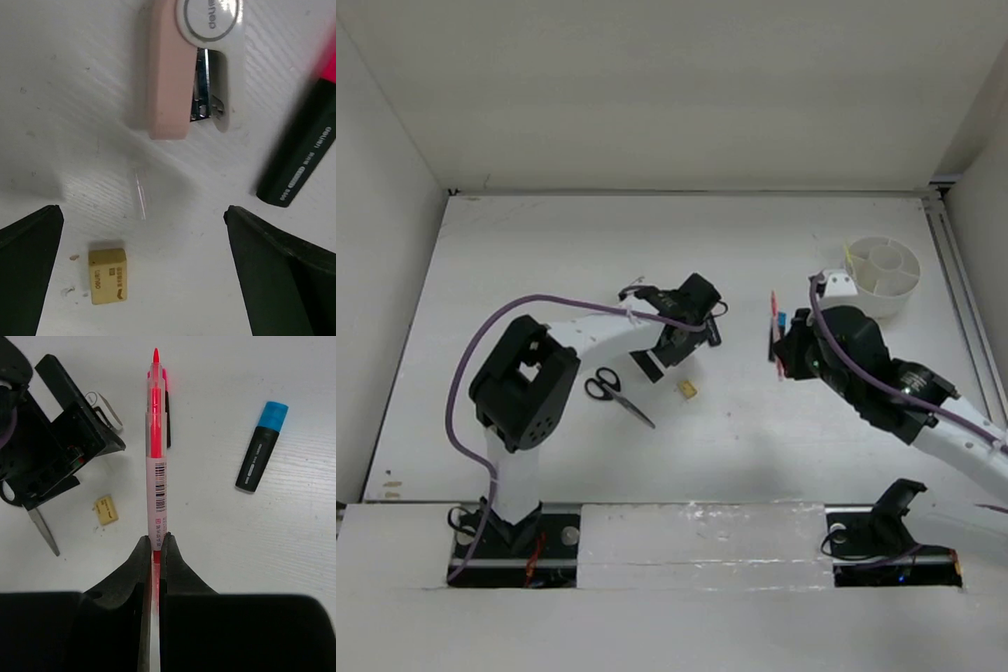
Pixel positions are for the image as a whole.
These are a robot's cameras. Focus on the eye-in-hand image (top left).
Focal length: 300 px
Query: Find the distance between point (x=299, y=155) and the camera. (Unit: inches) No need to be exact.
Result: 7
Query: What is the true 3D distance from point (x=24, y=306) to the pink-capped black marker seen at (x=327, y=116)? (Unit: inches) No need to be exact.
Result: 6
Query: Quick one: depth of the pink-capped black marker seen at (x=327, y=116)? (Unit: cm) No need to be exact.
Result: 16
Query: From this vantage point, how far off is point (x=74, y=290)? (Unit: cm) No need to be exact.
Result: 19
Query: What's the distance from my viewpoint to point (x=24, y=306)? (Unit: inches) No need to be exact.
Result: 4
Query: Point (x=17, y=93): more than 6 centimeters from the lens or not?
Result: yes
